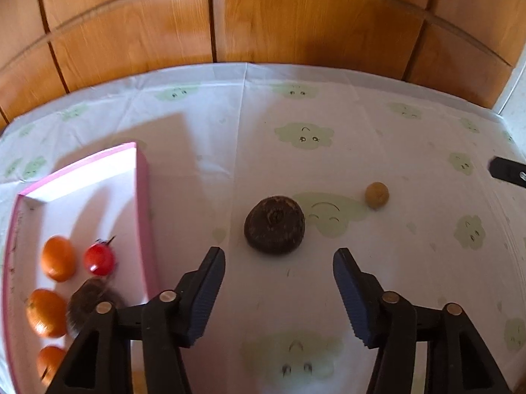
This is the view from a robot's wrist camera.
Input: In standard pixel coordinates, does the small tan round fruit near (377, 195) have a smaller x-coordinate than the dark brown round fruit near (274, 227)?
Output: no
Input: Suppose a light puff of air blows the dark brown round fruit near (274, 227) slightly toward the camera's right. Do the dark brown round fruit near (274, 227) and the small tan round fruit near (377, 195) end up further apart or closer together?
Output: closer together
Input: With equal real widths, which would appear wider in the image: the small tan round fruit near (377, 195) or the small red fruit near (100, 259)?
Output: the small red fruit
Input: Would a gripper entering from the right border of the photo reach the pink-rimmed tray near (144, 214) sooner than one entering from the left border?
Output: no
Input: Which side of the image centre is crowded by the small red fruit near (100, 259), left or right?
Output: left
